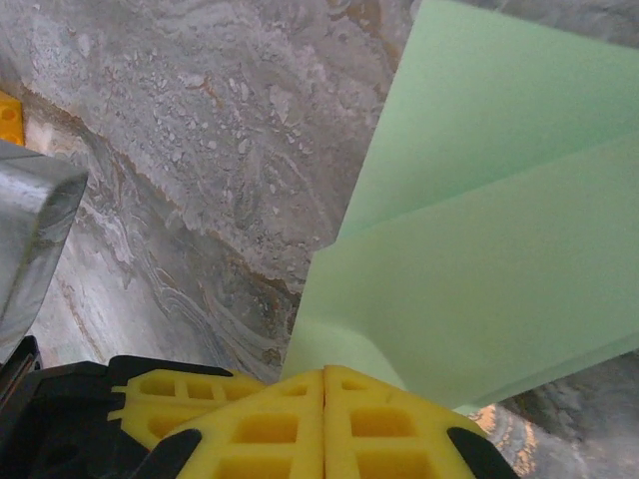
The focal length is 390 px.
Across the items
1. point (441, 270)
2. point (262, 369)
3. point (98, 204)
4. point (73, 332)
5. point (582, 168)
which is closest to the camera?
point (582, 168)

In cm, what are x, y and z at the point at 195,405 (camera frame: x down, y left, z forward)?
(4.7, 3.5, 10.9)

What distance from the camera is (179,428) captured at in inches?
2.55

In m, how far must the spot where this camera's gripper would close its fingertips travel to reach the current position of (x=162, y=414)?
0.045

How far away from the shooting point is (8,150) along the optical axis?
0.079 metres

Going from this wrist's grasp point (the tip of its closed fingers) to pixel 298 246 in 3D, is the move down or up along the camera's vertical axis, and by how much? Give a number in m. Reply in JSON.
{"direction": "up", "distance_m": 0.033}

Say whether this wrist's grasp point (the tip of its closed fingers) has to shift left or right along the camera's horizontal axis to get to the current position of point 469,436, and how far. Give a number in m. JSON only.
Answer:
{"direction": "right", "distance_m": 0.022}

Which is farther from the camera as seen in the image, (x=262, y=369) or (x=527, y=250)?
(x=262, y=369)

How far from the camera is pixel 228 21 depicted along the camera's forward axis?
0.121 meters

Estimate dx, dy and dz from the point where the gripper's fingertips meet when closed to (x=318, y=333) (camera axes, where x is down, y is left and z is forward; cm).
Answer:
(-0.7, 0.2, 2.7)

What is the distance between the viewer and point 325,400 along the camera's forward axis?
7.3 centimetres

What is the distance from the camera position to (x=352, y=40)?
9.7 centimetres

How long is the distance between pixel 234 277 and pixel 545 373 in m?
0.102

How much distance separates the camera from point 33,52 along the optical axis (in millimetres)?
213

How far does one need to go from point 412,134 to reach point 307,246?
0.047 metres

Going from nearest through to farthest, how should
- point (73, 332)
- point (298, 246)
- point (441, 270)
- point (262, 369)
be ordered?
point (441, 270)
point (298, 246)
point (262, 369)
point (73, 332)

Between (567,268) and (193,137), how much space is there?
0.408 ft

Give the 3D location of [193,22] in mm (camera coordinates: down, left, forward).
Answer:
(-74, 43, 131)

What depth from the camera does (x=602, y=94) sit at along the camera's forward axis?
67 millimetres

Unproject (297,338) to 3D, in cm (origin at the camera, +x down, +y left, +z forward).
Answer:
(3.2, 0.8, 12.6)

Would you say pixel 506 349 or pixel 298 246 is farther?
pixel 298 246

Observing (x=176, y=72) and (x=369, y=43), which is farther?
(x=176, y=72)

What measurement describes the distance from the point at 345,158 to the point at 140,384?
8.7 centimetres

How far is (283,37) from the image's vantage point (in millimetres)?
110

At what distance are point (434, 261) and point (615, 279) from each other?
0.034m

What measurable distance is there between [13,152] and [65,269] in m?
0.198

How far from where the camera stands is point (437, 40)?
85mm
